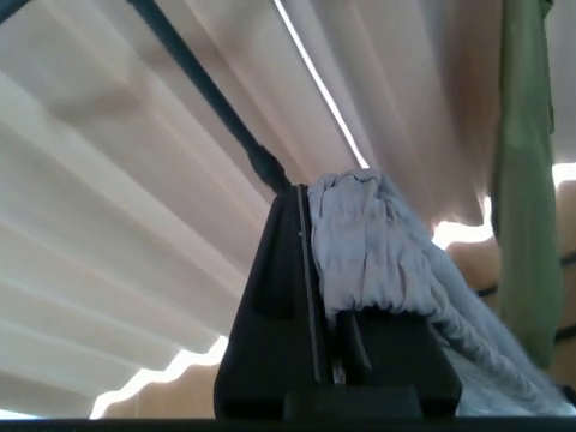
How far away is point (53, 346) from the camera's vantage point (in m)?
1.110

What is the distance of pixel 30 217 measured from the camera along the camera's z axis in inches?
30.94

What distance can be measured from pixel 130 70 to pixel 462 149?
71.2 centimetres

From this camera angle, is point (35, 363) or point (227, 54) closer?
point (227, 54)

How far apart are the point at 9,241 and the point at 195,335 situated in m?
0.611

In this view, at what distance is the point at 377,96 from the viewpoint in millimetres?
732

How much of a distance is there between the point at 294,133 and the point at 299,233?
0.675 meters

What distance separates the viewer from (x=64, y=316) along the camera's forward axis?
3.346 feet

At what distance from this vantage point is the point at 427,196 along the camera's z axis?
1.004 metres

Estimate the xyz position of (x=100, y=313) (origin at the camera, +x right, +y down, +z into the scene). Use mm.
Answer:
(-510, 265, 1049)

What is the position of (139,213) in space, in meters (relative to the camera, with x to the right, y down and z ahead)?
(-0.316, -0.006, 0.827)

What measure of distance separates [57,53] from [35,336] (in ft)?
2.720

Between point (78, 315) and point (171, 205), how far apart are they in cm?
46.7

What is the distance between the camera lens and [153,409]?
4.368ft

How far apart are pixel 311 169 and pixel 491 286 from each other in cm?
61.7

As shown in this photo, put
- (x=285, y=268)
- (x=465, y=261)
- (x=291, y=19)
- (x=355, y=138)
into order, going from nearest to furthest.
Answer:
(x=285, y=268) → (x=291, y=19) → (x=355, y=138) → (x=465, y=261)

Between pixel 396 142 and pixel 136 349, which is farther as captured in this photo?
pixel 136 349

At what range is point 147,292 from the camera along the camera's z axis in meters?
1.027

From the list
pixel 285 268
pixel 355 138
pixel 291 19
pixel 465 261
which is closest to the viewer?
pixel 285 268

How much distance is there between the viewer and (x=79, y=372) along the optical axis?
125.6 centimetres

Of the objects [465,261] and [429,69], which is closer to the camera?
[429,69]

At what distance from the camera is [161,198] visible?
808mm

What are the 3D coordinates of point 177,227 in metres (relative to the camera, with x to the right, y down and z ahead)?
(-0.251, 0.026, 0.877)
